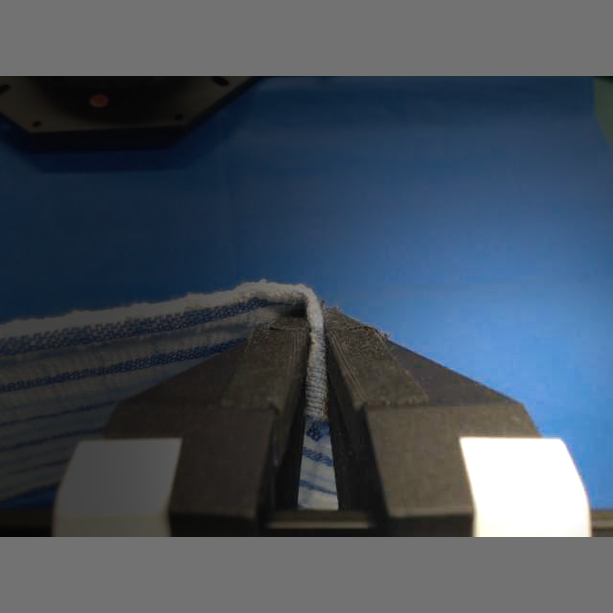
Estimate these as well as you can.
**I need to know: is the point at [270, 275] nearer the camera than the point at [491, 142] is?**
yep

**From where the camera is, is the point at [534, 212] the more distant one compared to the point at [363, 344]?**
yep

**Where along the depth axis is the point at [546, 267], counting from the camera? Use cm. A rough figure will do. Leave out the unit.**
31

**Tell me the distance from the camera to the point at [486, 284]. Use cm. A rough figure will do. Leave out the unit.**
30

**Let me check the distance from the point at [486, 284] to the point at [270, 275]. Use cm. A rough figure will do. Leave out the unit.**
11

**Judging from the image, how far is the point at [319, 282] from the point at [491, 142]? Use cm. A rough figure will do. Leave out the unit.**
14

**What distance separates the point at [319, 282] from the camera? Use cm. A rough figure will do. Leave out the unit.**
30

